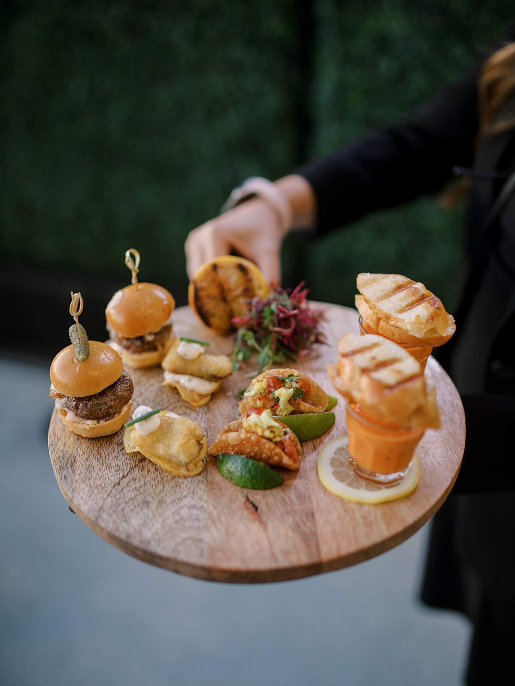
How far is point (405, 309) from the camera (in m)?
0.442
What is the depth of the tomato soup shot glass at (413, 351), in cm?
46.4
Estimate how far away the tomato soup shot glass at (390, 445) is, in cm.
40.4
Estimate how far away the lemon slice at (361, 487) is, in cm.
42.8
